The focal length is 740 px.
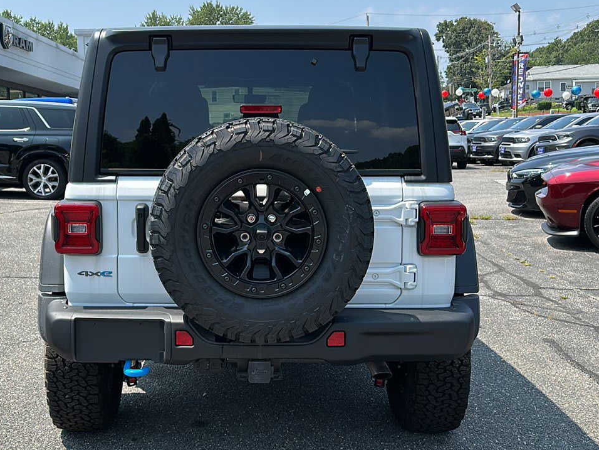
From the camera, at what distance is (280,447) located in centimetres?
348

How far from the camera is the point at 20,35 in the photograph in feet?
77.2

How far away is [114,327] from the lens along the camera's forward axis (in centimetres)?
300

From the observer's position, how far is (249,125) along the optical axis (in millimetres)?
2799

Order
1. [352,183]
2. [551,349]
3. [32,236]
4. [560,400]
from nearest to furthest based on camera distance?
[352,183]
[560,400]
[551,349]
[32,236]

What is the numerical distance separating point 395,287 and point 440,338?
11.1 inches

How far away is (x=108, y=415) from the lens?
3.51m

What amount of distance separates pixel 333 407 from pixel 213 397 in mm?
667

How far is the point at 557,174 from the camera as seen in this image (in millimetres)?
8945

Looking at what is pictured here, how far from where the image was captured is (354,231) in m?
2.83

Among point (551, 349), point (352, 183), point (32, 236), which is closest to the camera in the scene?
point (352, 183)

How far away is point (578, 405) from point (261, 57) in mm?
2542

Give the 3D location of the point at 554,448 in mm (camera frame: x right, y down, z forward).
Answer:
(1182, 1038, 3577)

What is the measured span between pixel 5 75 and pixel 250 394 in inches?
930

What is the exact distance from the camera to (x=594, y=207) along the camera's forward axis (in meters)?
8.66

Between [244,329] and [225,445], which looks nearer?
[244,329]

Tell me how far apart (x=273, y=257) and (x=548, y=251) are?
6.74 metres

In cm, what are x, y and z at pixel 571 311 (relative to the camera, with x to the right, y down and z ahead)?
(219, 70, 623)

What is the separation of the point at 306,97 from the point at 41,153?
35.4ft

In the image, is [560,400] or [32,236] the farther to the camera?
[32,236]

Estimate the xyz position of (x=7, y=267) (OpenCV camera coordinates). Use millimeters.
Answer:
(-2939, 431, 7215)

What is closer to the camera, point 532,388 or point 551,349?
point 532,388

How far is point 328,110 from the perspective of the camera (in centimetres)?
330
